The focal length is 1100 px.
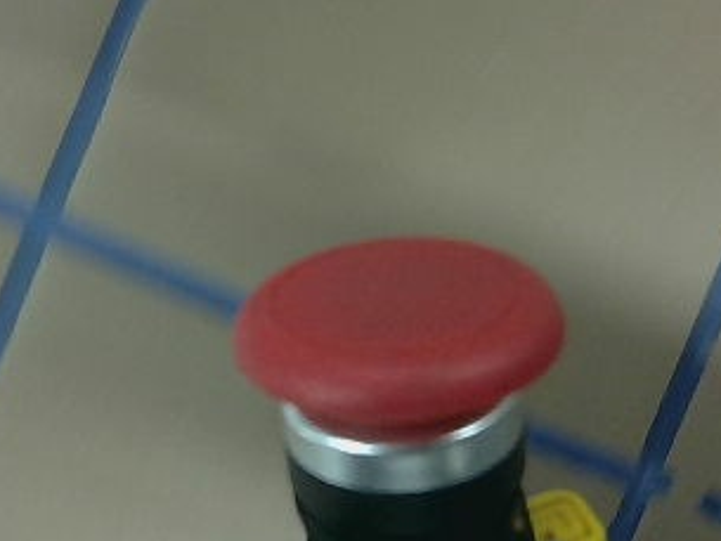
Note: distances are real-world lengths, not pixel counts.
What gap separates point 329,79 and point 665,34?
123 mm

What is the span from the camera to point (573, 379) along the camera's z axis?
1.335 feet

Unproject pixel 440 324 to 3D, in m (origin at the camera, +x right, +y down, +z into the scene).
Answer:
(0.009, 0.006, 0.125)

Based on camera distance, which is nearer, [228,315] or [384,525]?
[384,525]

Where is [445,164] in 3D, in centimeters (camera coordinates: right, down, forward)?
(3.1, -3.9, 40.2)

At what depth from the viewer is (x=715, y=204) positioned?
0.40 metres

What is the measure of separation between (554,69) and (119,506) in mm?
227

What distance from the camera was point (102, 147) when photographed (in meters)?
0.40

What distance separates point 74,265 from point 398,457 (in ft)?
0.99

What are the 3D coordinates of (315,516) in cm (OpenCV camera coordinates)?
(-0.5, 2.9, 13.0)

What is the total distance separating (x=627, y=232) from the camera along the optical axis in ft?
1.33

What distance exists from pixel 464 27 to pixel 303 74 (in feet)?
0.20

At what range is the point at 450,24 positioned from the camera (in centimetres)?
39.9

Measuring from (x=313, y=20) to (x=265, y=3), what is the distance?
0.02m

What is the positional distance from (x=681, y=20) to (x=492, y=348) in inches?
12.29

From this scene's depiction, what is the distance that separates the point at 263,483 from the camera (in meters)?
0.41

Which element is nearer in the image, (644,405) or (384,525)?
(384,525)

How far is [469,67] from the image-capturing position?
40.0 centimetres

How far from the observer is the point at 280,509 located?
0.41 meters

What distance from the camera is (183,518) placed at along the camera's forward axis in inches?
16.07
